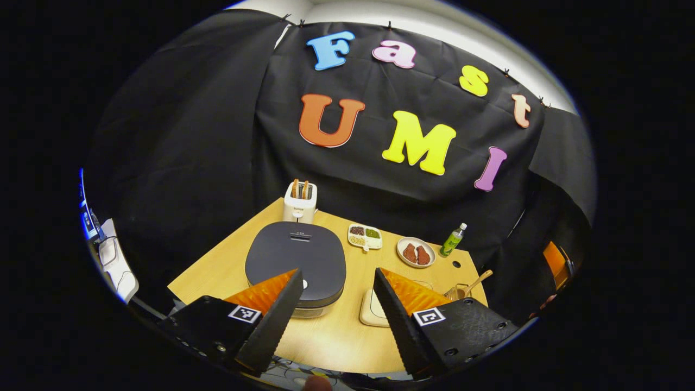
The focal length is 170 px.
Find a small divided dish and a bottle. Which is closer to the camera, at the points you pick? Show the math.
Small divided dish: pixel (362, 234), depth: about 69.9 cm
Bottle: pixel (449, 245), depth: about 62.0 cm
Comparison: 62.0 < 69.9
Closer: bottle
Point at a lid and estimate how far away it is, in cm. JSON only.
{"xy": [293, 245], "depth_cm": 34.9}
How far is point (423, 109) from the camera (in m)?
0.645
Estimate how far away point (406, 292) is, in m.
0.095
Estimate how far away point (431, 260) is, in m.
0.598
